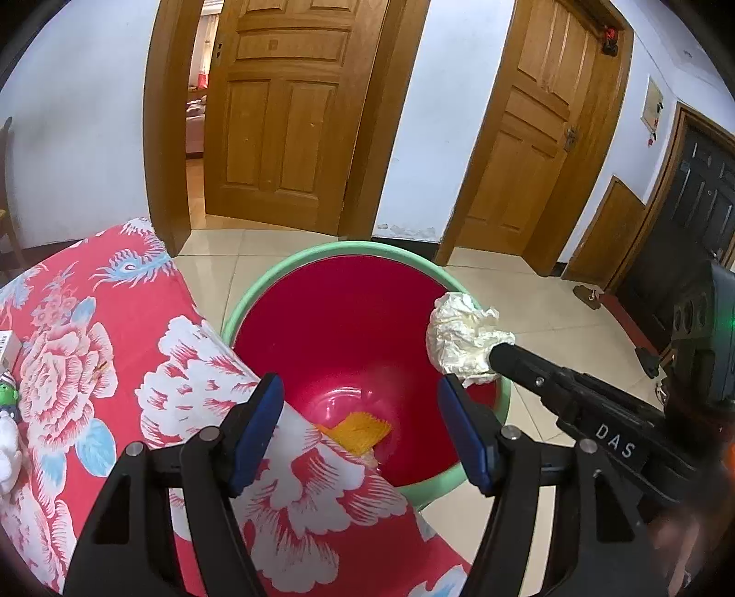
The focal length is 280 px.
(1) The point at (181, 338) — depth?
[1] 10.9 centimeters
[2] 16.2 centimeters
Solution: 2
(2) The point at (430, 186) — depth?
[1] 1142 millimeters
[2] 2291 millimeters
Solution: 1
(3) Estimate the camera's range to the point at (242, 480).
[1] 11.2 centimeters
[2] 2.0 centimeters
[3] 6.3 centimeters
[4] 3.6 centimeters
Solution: 3
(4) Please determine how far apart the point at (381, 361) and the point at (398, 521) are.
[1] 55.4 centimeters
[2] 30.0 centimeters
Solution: 2
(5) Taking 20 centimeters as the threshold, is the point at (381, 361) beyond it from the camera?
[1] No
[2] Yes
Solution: 2
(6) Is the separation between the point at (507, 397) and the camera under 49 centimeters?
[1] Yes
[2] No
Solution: 1
